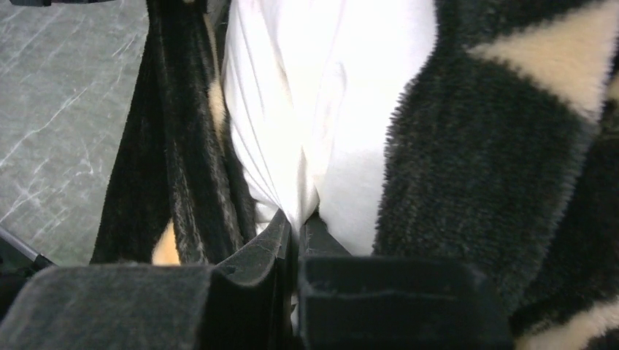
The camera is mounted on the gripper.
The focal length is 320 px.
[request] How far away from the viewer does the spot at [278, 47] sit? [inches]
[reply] Around 4.9 inches.
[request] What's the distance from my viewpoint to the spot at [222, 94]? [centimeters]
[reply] Depth: 14.8 centimeters.
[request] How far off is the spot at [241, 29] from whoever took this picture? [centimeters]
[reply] 13.4 centimeters or so.
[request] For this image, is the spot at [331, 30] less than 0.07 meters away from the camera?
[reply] No.
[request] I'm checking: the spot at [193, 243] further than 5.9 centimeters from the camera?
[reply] Yes.
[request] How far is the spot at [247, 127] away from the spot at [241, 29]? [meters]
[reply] I get 0.042 meters.
